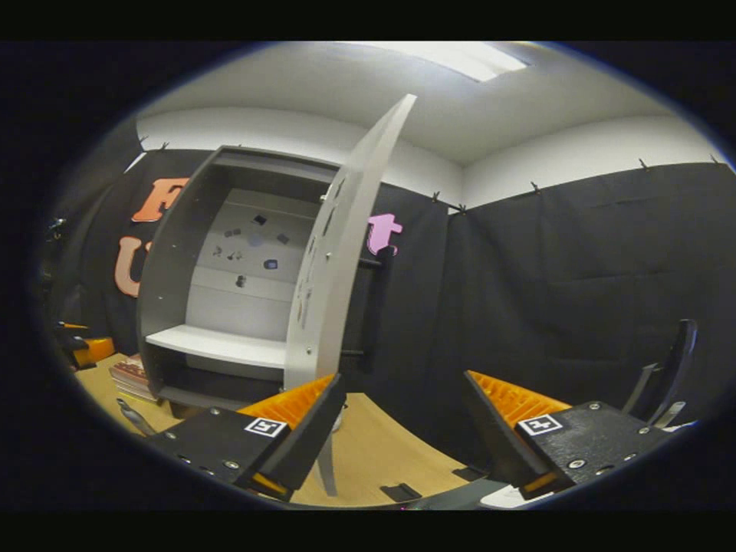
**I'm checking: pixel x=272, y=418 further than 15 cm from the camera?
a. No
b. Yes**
a

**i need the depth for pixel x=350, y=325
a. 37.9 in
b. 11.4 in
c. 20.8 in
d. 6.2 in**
a

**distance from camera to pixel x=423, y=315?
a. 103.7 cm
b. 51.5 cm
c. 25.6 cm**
a

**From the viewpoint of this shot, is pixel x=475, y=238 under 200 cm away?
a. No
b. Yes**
b

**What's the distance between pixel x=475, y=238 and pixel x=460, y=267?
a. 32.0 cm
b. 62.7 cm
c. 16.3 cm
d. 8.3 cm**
c

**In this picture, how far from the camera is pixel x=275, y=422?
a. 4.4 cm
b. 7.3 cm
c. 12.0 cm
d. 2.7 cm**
b

